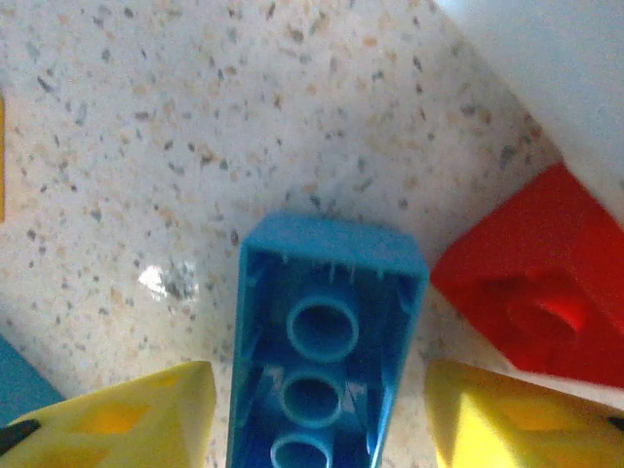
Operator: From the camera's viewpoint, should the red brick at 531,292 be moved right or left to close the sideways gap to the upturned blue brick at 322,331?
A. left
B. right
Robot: A. left
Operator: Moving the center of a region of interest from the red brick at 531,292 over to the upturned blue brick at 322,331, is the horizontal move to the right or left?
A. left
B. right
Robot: A. left
